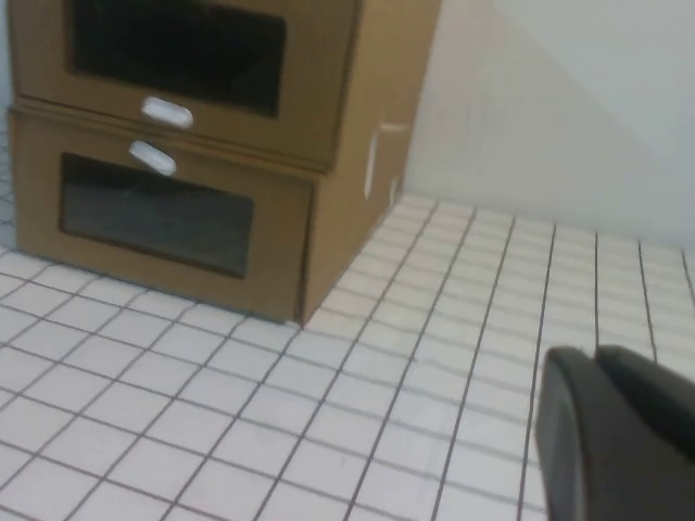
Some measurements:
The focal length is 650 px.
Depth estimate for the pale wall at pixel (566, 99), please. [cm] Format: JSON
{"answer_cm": 77.4}
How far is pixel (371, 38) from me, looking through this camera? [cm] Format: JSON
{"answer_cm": 49.8}
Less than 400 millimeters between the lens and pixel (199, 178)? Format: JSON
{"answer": false}
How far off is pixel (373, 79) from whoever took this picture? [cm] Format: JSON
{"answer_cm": 54.3}
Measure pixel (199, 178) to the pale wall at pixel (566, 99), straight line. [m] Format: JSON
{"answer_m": 0.466}
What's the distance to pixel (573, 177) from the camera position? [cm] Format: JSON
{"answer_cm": 80.9}
